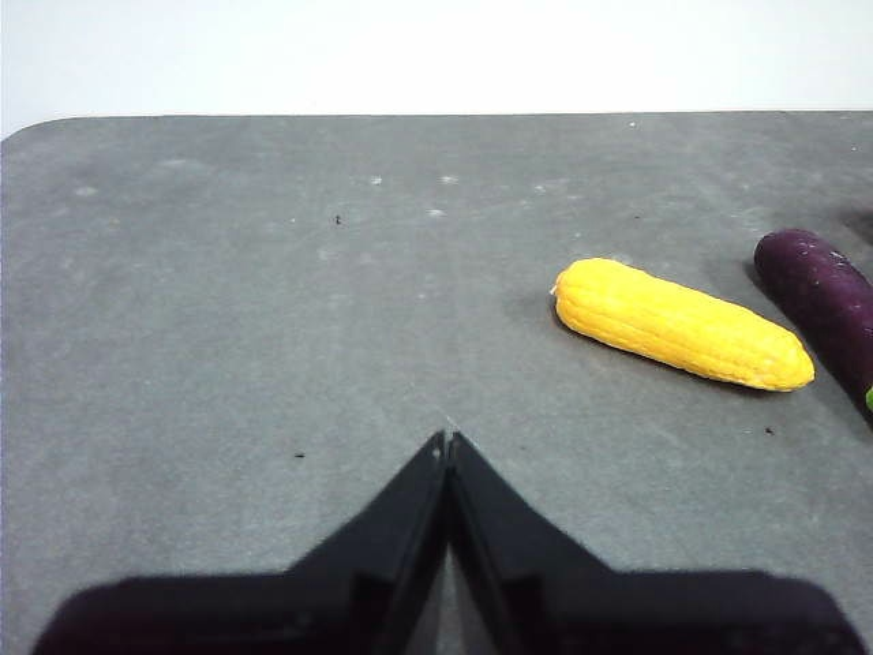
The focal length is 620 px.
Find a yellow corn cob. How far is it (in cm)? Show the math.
Position in the image: (632, 310)
Edges: (672, 364), (698, 291)
Span in the image = sqrt((698 - 672)**2 + (364 - 291)**2) = 77 px
Actual span ~ 4.2 cm
Depth = focal length * actual span / span in the image = 620 * 4.2 / 77 = 33.8 cm
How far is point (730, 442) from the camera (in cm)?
28.4
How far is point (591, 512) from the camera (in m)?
0.249
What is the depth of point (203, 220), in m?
0.461
